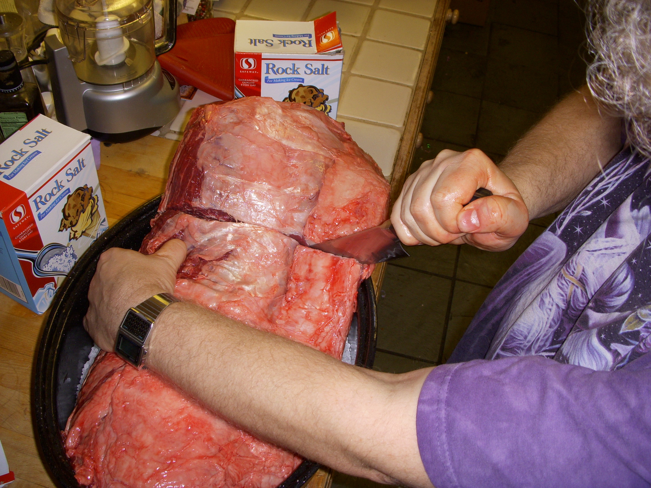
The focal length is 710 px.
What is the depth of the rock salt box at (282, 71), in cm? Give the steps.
Opposite edges: (235, 64), (342, 64)
Physical size ≈ 15.2 cm
Size in the image = 342 - 235 = 107 px
Depth = focal length * physical size / size in the image = 710 * 15.2 / 107 = 100.9 cm
